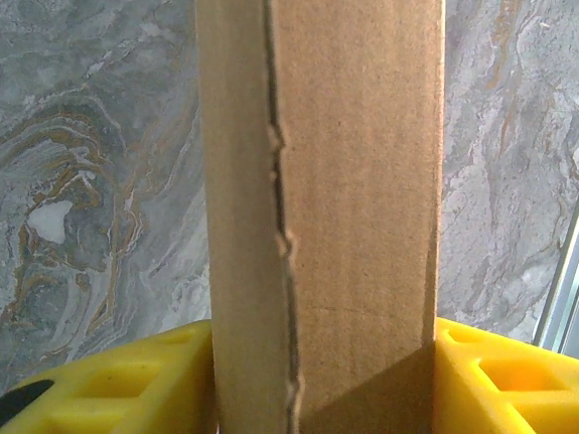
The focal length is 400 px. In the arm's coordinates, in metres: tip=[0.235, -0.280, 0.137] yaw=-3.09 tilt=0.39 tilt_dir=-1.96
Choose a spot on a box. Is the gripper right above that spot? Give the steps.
Box: at (348, 152)
Going straight down, the gripper lands at: (318, 341)
Offset right in the image ~ -0.001 m
Offset up in the image ~ 0.044 m
Image right, in the arm's axes = (cos(yaw), sin(yaw)) = (cos(-3.09), sin(-3.09)) = (-0.999, -0.052)
Image up, in the arm's axes = (-sin(yaw), cos(yaw)) = (0.052, -0.999)
Move = offset right * image right + offset up * image up = -0.001 * (-0.999, -0.052) + 0.044 * (0.052, -0.999) = (0.003, -0.044) m
Target = tip + move = (0.235, -0.280) + (0.003, -0.044) = (0.238, -0.324) m
Length of the move = sqrt(0.003**2 + (-0.044)**2) = 0.044 m
Lined up (within 0.02 m)? 0.044 >= 0.02, so no
